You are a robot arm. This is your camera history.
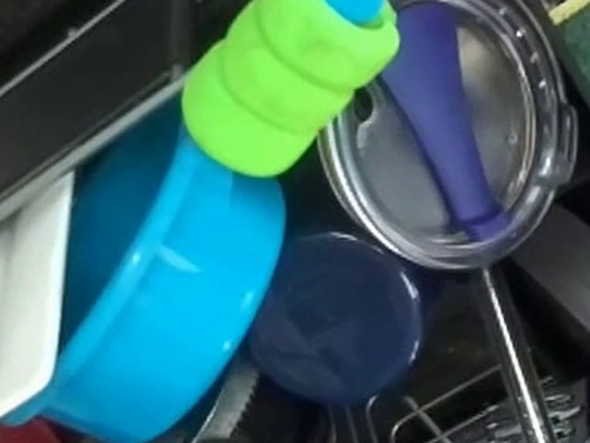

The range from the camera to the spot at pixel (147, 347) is 30.0 centimeters.
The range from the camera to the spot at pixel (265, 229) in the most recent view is 31.7 centimeters.
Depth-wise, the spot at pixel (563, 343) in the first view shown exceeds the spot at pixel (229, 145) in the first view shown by 7.5 centimeters.
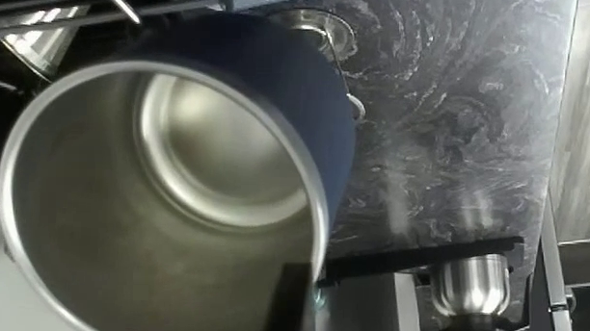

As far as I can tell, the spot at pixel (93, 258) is 23.7 centimeters from the camera.
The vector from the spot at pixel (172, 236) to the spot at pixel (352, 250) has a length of 124.7 centimeters.
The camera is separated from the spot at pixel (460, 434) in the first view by 52.1 centimeters.
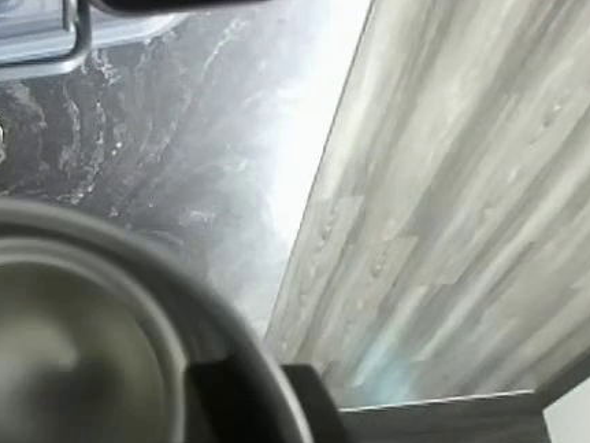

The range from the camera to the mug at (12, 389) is 20.5 centimeters.
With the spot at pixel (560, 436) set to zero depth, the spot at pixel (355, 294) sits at -162.3 centimeters.
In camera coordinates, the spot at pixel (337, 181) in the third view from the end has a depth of 31.6 centimeters.
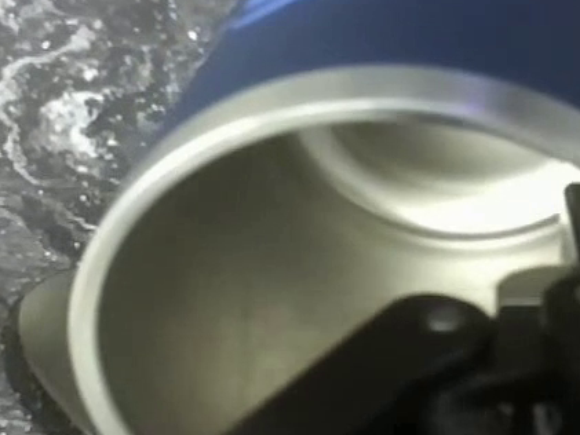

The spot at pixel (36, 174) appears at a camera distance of 27.3 centimeters.
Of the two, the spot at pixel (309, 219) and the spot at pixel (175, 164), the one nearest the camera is the spot at pixel (175, 164).
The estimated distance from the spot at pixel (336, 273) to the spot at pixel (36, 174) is 9.9 centimeters.
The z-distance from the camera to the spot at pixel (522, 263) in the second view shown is 157.3 centimeters.
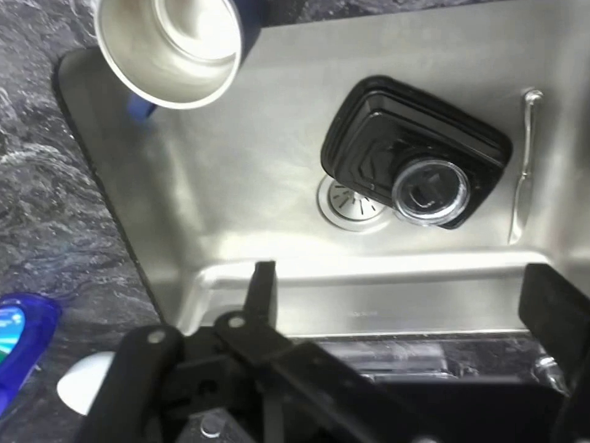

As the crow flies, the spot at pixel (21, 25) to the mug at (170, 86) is 16.8 centimeters.
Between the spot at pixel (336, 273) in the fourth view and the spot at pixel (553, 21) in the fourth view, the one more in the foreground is the spot at pixel (553, 21) in the fourth view.
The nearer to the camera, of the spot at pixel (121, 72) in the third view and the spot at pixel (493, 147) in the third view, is the spot at pixel (121, 72) in the third view.
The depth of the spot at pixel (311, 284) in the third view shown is 379.5 centimeters.
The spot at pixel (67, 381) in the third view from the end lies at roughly 20.8 centimeters from the camera.
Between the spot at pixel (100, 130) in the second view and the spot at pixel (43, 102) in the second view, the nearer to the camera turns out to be the spot at pixel (43, 102) in the second view.
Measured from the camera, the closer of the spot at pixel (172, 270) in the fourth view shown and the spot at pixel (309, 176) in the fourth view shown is the spot at pixel (172, 270) in the fourth view shown.
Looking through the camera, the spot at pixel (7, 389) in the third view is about 20.4 centimeters away.
